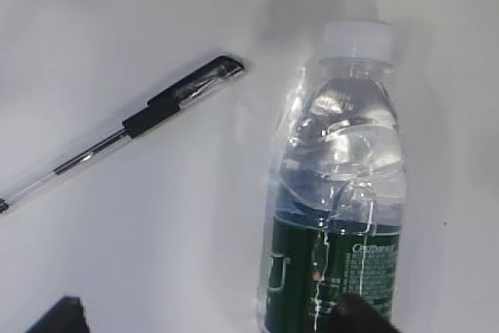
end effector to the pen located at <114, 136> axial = 18.7 cm
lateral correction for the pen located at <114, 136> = left
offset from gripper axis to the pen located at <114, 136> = left: 4.4 cm; down: 2.6 cm
